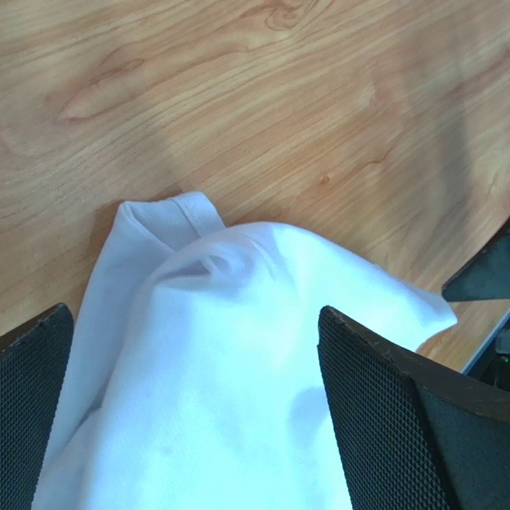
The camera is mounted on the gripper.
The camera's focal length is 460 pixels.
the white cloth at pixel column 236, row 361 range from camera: 226 millimetres
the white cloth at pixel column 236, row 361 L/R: Right
